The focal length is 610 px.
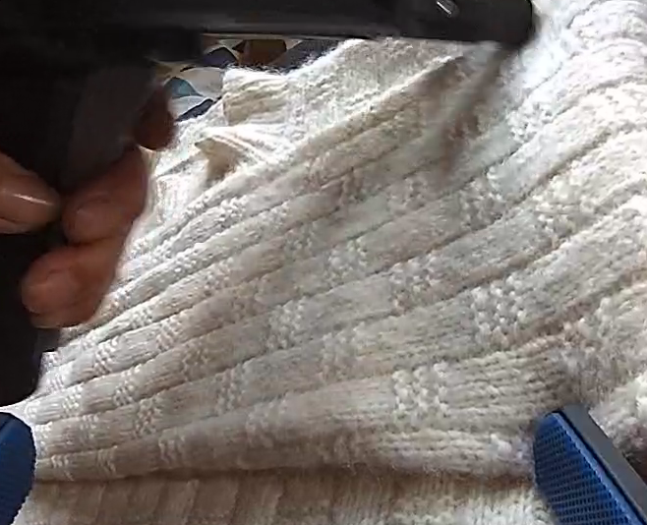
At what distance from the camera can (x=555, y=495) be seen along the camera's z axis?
0.101 m

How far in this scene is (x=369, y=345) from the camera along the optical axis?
152mm

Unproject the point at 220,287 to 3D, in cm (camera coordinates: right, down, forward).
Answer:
(-3.6, 0.9, 21.0)

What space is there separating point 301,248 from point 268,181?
4.5 cm

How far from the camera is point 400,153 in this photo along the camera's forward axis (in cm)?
18.4

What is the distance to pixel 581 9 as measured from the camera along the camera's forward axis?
15.0 centimetres

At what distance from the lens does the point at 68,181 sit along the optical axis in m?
0.138

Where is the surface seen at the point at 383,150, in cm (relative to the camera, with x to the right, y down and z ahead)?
(1.9, -3.5, 18.9)

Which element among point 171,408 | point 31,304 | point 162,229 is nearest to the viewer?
point 31,304

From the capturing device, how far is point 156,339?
0.714ft

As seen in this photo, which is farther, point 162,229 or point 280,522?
point 162,229

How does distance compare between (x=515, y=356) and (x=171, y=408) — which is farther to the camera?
(x=171, y=408)

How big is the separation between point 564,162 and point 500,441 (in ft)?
0.210

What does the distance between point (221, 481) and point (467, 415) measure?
0.256 ft

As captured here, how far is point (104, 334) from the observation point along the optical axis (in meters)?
0.248

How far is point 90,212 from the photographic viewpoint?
0.141 meters

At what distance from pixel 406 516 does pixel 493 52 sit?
0.132m

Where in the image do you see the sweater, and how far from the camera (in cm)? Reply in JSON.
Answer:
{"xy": [382, 254], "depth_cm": 16.6}
